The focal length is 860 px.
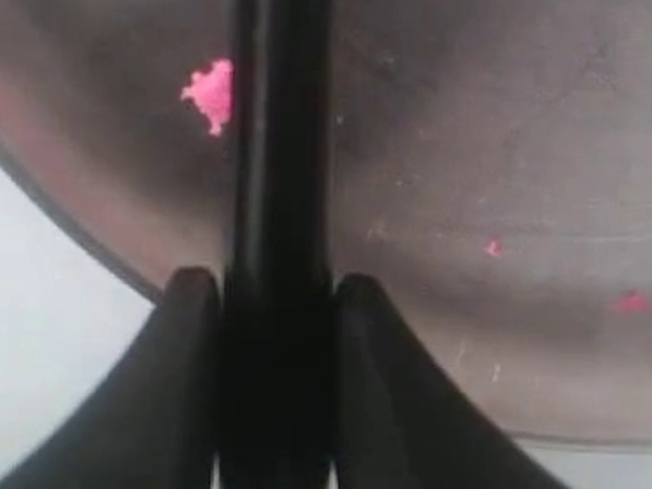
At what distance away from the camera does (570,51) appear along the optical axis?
145 mm

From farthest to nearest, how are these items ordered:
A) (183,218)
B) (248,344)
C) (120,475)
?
(183,218)
(248,344)
(120,475)

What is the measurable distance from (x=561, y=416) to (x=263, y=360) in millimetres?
72

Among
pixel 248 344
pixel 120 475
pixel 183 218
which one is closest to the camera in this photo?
pixel 120 475

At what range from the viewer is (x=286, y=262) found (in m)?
0.115

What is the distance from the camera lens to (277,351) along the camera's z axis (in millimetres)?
113

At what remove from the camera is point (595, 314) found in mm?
162

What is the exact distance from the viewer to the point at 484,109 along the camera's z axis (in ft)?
0.491

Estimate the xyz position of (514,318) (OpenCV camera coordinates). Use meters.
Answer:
(0.034, 0.013, 0.162)

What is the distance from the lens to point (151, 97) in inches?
5.84

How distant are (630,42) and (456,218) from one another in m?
0.041

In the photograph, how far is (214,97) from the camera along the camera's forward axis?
14.8cm

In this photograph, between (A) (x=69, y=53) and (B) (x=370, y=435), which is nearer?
(B) (x=370, y=435)

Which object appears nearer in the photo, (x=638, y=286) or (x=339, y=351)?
(x=339, y=351)

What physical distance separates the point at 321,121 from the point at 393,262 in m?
0.047

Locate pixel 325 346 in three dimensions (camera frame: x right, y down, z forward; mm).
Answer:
(0, 13, 117)

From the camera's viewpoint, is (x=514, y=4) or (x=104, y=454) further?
(x=514, y=4)

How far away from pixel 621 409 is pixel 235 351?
82 mm

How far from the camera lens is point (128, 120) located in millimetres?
150

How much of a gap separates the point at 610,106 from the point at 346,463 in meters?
0.077

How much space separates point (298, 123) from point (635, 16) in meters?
0.064

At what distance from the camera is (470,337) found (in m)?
0.161

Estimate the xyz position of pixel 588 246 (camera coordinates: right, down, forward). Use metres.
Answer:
(0.047, 0.000, 0.159)
